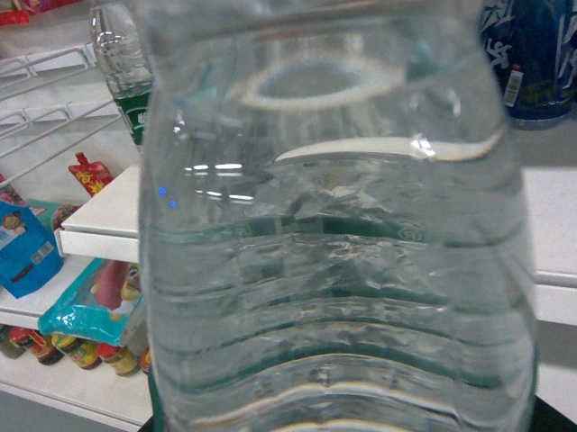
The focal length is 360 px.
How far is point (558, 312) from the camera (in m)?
0.249
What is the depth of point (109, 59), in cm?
35.6
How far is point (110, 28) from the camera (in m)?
0.343
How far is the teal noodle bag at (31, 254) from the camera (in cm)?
72.4
